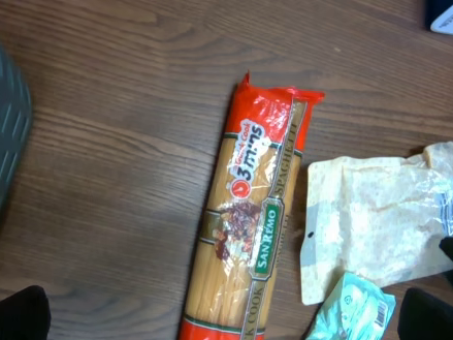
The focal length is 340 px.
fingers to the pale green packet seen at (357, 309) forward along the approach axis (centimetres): 18.3
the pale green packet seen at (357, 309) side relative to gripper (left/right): right
